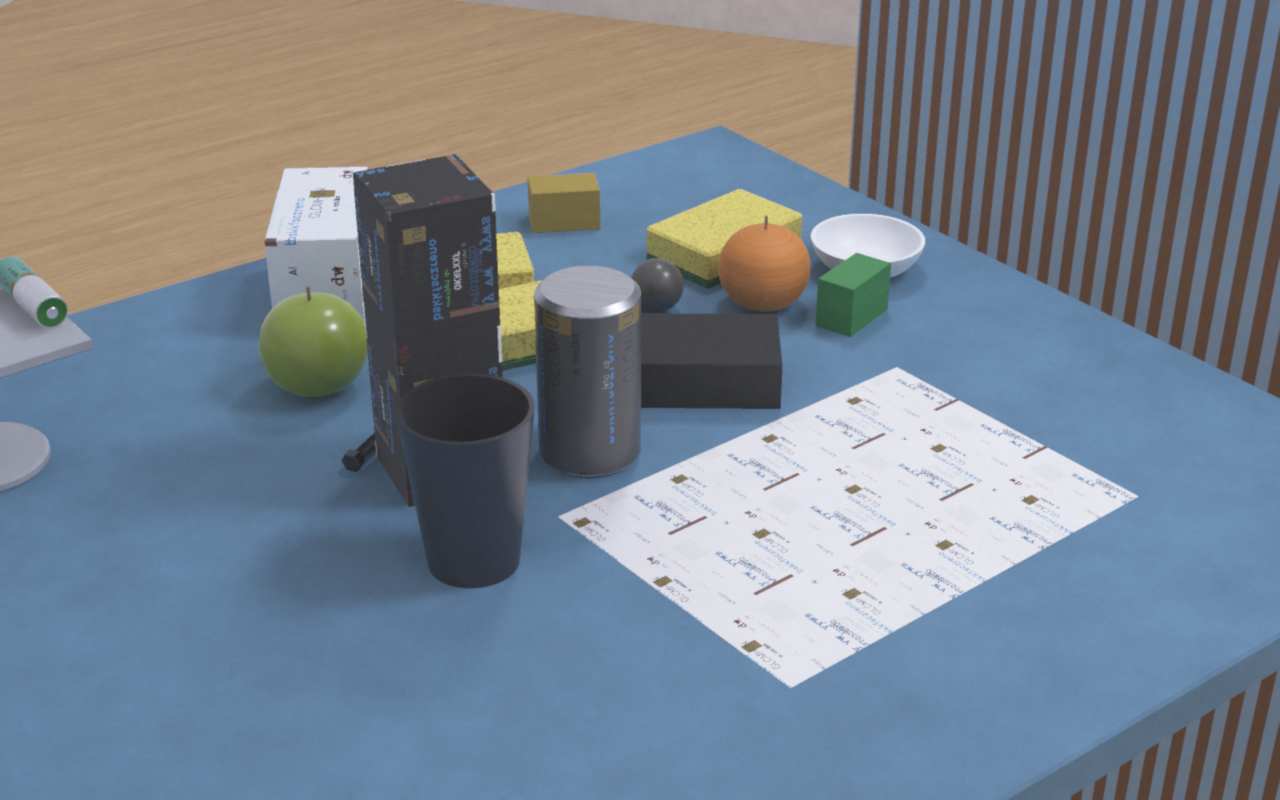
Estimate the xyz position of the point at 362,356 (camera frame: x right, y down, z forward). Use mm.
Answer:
(-187, -29, 1239)

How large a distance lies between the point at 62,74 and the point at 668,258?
3.01m

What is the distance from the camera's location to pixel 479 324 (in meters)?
1.10

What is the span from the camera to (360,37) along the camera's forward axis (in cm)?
426.5

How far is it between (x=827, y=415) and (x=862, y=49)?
629mm

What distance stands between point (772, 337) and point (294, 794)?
19.33 inches

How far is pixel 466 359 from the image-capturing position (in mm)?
1105

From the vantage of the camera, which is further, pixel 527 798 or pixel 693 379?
pixel 693 379

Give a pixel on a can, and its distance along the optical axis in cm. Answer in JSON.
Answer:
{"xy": [588, 370], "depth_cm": 112.3}

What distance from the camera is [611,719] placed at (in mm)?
968

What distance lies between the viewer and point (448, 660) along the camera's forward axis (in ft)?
3.31

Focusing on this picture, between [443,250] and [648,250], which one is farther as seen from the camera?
[648,250]

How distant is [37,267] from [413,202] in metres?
2.38

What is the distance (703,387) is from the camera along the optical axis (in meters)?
1.23

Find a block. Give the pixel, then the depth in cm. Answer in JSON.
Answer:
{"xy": [853, 294], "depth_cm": 131.0}

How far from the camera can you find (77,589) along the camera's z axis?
106.6 cm

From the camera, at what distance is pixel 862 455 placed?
119.1 cm

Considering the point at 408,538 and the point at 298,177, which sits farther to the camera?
the point at 298,177

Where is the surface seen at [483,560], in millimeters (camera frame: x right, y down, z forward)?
(-90, 92, 1055)
